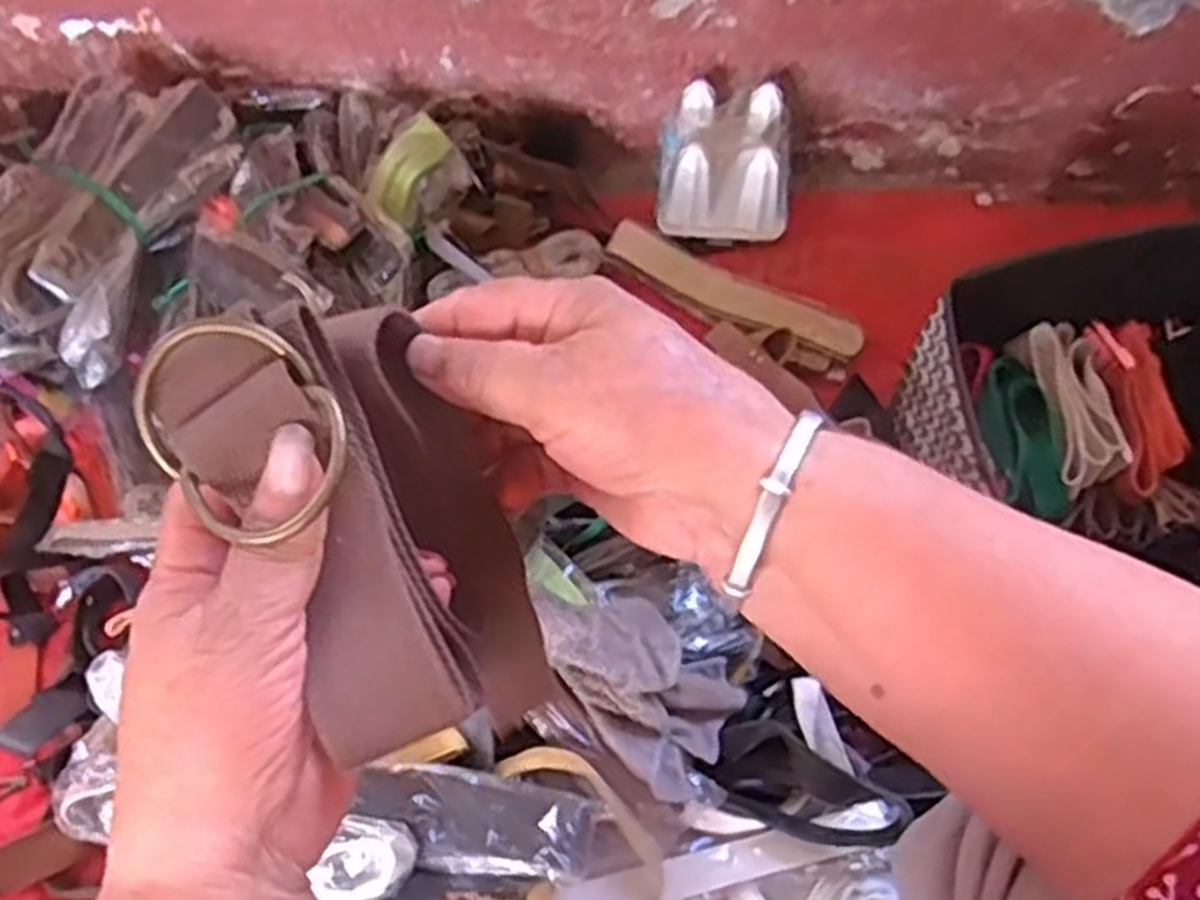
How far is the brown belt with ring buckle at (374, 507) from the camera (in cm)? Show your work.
Edge pixels: (260, 316), (504, 728)
Physical span ~ 13.4 cm
Apparent span = sqrt((504 - 260)**2 + (728 - 316)**2) = 479 px
Focal length ~ 1050 px
Distance = focal length * physical span / apparent span = 1050 * 13.4 / 479 = 29.4 cm
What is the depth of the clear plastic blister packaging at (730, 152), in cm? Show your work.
Edge pixels: (705, 79), (706, 244)
Physical span ~ 15.3 cm
Apparent span = sqrt((706 - 705)**2 + (244 - 79)**2) = 165 px
Distance = focal length * physical span / apparent span = 1050 * 15.3 / 165 = 97.4 cm
